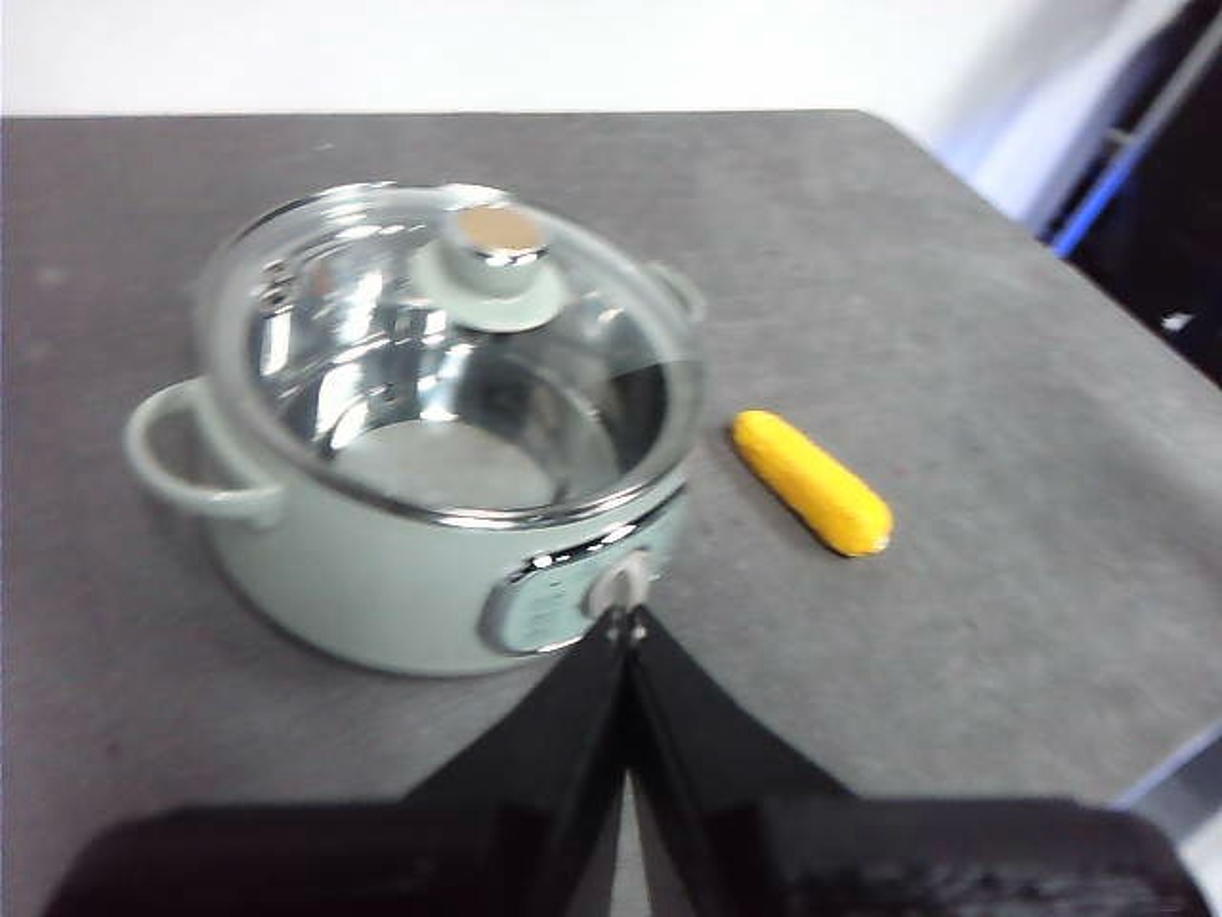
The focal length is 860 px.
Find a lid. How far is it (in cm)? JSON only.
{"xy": [449, 354], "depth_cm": 50.5}
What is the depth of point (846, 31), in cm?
106.0
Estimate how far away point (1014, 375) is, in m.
0.788
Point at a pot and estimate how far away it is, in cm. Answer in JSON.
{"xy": [438, 516], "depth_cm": 33.8}
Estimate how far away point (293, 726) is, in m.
0.409
